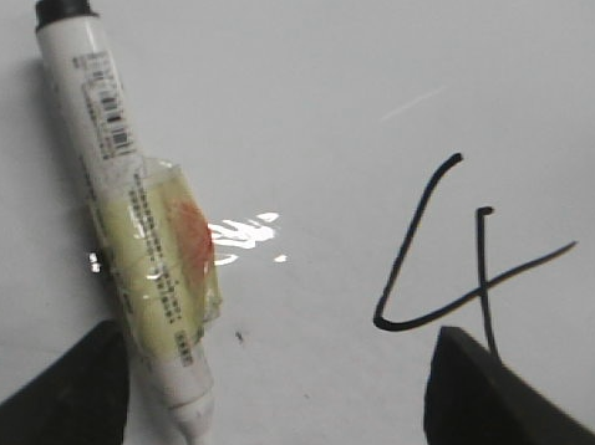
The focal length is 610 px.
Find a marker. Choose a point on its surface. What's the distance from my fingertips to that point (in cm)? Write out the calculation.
Where the fingertips would meet: at (281, 367), depth ≈ 11.6 cm
Marker: at (140, 243), depth ≈ 15.2 cm
Ahead = object depth - fingertip depth = 15.2 - 11.6 = 3.6 cm
Right of the fingertips ≈ -3.5 cm
Down from the fingertips ≈ -2.1 cm
Total distance = √(ahead² + right² + down²) = √(3.6² + (-3.5)² + (-2.1)²) = 5.4 cm
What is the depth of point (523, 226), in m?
0.21
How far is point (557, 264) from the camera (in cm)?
21.6
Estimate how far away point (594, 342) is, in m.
0.22
